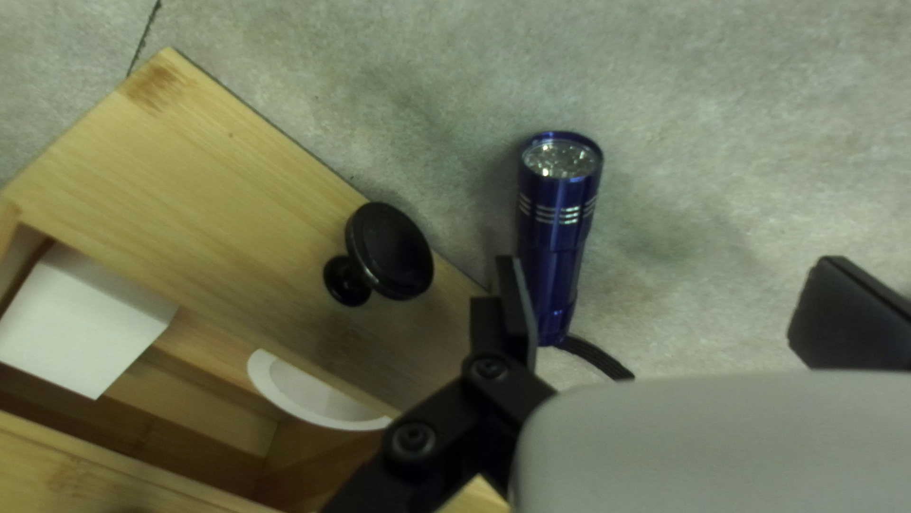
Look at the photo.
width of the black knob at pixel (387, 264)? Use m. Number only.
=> 0.030
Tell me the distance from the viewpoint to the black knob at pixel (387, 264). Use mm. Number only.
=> 138
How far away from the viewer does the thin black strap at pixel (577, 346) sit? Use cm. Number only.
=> 23.9
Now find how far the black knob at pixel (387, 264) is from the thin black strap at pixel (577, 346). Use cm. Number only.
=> 13.3
